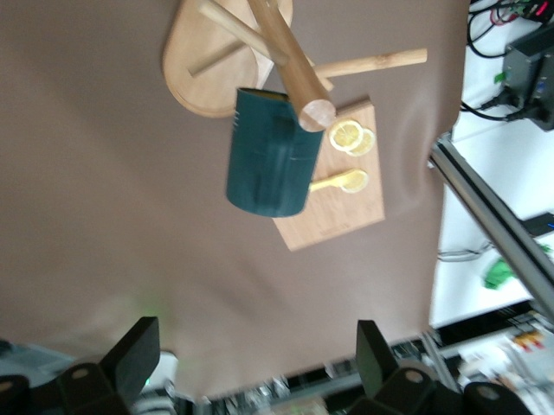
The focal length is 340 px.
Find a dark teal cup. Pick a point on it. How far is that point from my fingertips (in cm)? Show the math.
Where the fingertips would meet: pixel (258, 337), depth ≈ 16.4 cm
Dark teal cup: pixel (273, 153), depth ≈ 25.0 cm
Forward = object depth - fingertip depth = 25.0 - 16.4 = 8.6 cm
Right of the fingertips ≈ 0.6 cm
Down from the fingertips ≈ -10.5 cm
Straight-line distance = sqrt(forward^2 + right^2 + down^2) = sqrt(8.6^2 + 0.6^2 + (-10.5)^2) = 13.6 cm
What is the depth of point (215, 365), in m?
1.352
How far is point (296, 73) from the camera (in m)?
0.230
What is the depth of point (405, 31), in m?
0.484
